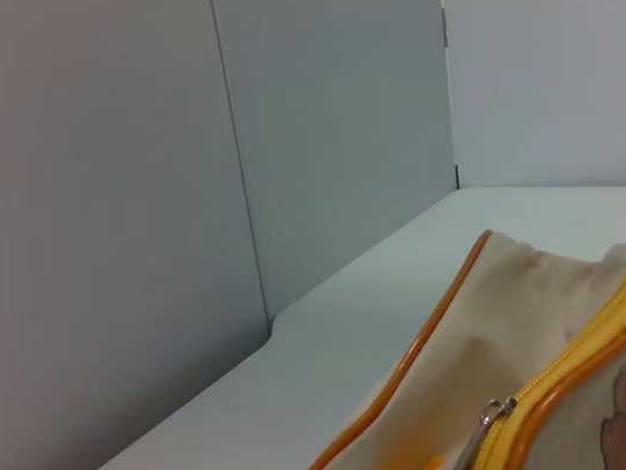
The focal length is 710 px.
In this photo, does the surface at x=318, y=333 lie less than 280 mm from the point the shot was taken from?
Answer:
Nope
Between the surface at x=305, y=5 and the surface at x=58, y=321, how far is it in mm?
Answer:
Around 343 mm
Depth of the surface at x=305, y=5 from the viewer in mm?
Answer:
Around 607 mm
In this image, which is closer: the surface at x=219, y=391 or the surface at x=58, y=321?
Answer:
The surface at x=58, y=321
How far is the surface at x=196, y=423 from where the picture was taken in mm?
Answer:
Around 447 mm
